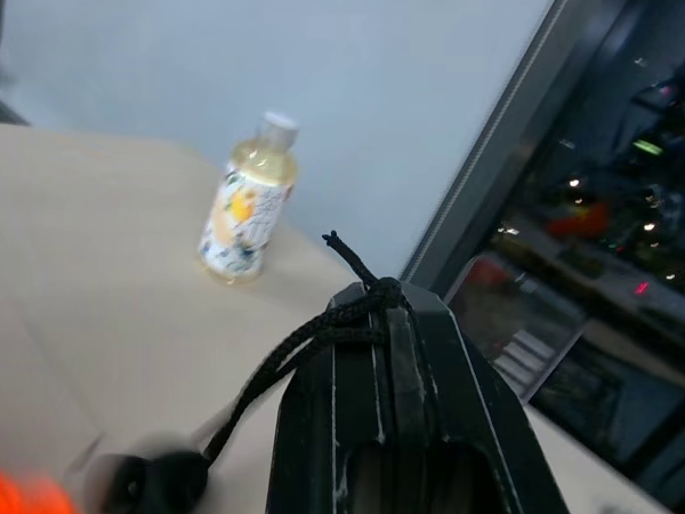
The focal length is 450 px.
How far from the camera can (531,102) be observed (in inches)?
24.04

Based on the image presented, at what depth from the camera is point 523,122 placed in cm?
62.3

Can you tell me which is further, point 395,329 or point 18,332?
point 18,332

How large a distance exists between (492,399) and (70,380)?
31.5cm

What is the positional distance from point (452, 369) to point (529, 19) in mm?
657

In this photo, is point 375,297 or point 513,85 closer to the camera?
point 375,297

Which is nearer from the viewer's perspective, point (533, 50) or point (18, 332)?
point (18, 332)

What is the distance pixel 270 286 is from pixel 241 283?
0.04 metres

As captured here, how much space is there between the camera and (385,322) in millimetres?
73

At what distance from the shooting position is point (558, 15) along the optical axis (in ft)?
1.82

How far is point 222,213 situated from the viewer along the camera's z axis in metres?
0.43

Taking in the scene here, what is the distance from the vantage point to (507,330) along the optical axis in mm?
386

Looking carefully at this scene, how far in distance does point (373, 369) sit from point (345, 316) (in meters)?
0.01

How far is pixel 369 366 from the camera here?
0.07m

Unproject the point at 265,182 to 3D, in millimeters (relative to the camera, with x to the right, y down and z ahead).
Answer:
(-70, -68, 409)

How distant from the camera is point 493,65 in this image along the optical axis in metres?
0.61

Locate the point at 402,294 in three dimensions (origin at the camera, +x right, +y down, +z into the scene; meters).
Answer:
(0.011, 0.007, 0.080)
